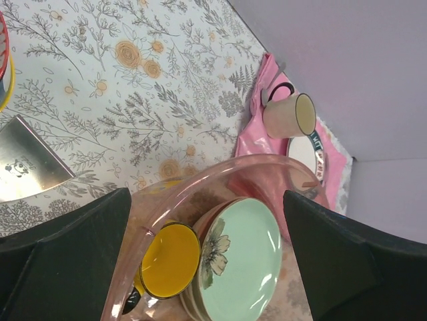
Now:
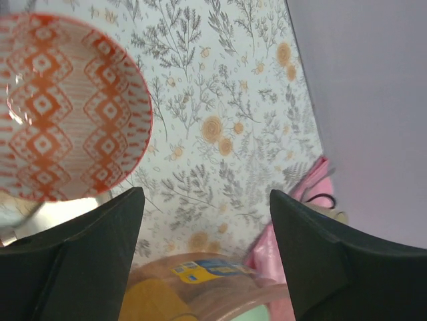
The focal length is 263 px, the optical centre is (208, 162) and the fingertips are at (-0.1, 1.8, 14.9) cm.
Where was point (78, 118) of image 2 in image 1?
out of view
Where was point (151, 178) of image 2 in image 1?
[84, 120]
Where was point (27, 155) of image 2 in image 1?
out of view
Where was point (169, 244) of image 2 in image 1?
[138, 180]
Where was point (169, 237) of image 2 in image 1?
[135, 173]
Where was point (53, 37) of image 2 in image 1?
out of view
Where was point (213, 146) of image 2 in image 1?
[138, 71]
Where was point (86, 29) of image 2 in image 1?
out of view
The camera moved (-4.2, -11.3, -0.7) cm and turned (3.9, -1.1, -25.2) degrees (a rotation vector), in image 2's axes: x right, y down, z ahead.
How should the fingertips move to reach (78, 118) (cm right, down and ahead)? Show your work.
Match in image 1: out of view, so can't triangulate
Depth: about 20.9 cm
Right of the camera = (x - centre x) * depth / focal length = (78 - 208) * 20.9 / 263 = -10.3 cm
Down from the camera = (y - centre y) * depth / focal length = (118 - 162) * 20.9 / 263 = -3.5 cm
Offset = (right, down, depth) - fingertips = (-10.3, -3.5, 20.9) - (-0.1, 1.8, 14.9) = (-10.2, -5.3, 6.0) cm
Between the fingers? no
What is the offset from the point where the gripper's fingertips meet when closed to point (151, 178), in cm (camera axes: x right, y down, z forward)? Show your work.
Match in image 1: (84, 120)
Lens distortion: small
Without the rotation = (84, 120) rotated by (-3.9, 1.1, 25.2) degrees = (117, 91)
Disparity in y = 91 - 178 = -87 px
Pixels from centre = 91 - 162 = -71 px
Depth = (focal length * move down - pixels from centre * move ahead) / disparity = (263 * (-11.3) - (-71) * (-0.7)) / (-87) = (-2971.9 - 49.7) / (-87) = -3021.6 / (-87) = 34.7 cm
Right of the camera = (x - centre x) * depth / focal length = (151 - 208) * 34.7 / 263 = -7.5 cm
Down from the camera = (y - centre y) * depth / focal length = (178 - 162) * 34.7 / 263 = 2.1 cm
Offset = (right, down, depth) - fingertips = (-7.5, 2.1, 34.7) - (-0.1, 1.8, 14.9) = (-7.4, 0.3, 19.8) cm
Between the fingers? no
